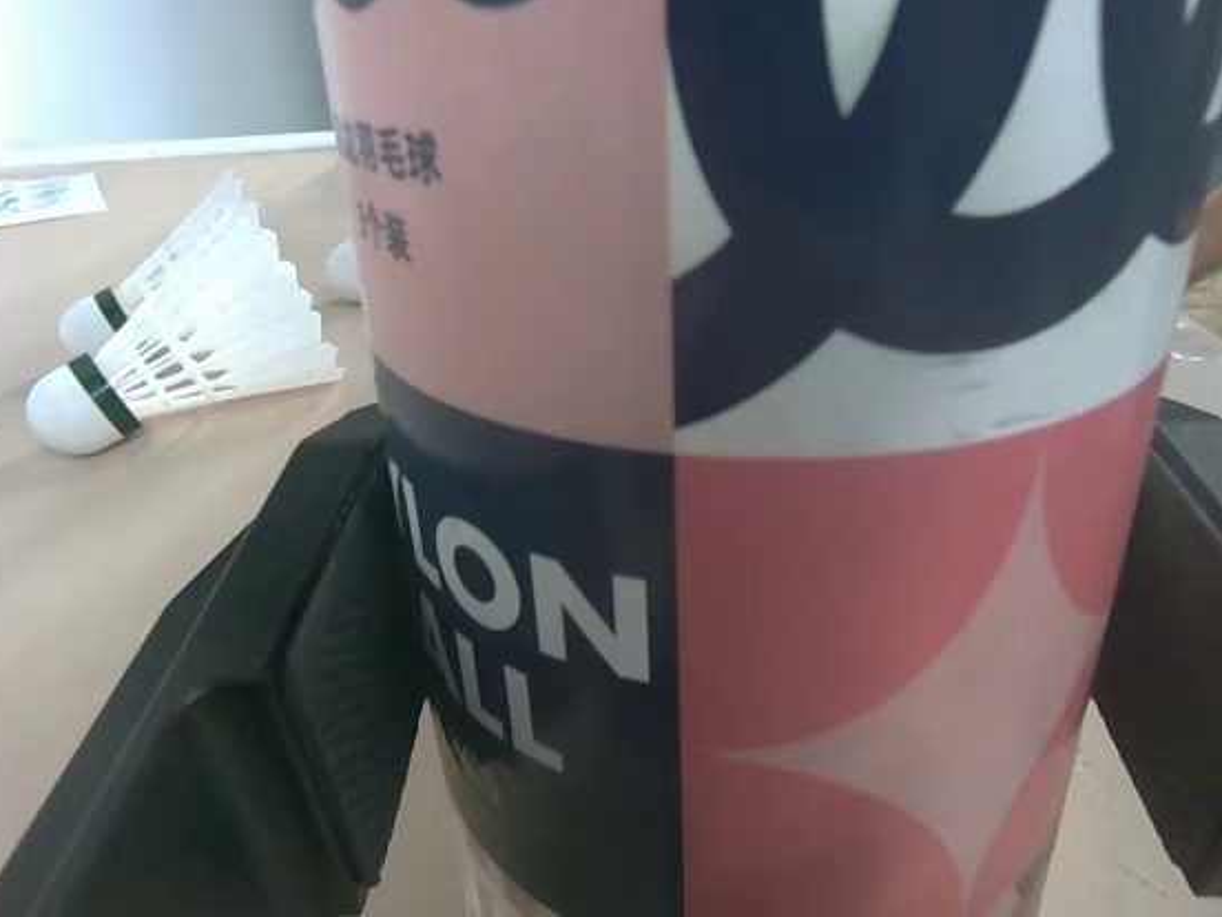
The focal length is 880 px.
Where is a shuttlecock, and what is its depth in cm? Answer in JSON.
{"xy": [94, 317], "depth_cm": 28.1}
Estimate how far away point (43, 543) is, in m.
0.203
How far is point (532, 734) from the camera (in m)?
0.061
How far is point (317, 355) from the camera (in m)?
0.269
